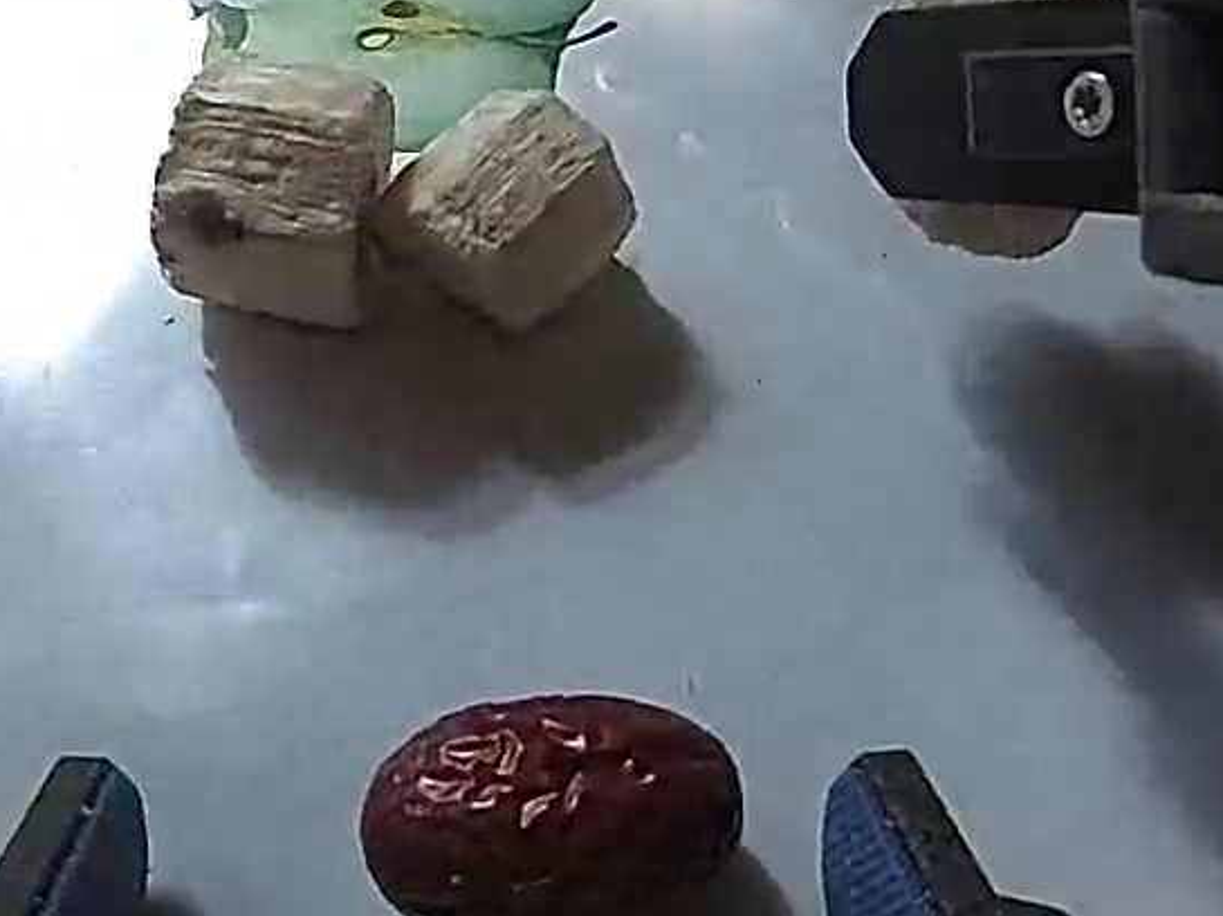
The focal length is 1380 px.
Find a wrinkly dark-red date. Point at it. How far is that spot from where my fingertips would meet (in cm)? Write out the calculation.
Where the fingertips would meet: pixel (483, 779), depth ~ 13.1 cm
Wrinkly dark-red date: pixel (550, 811), depth ~ 10.9 cm
Forward = object depth - fingertip depth = 10.9 - 13.1 = -2.2 cm
Right of the fingertips ~ 0.6 cm
Down from the fingertips ~ -0.3 cm
Total distance = sqrt(forward**2 + right**2 + down**2) = sqrt((-2.2)**2 + 0.6**2 + (-0.3)**2) = 2.3 cm
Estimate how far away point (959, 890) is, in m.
0.091
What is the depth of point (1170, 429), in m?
0.148
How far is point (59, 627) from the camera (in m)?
0.142
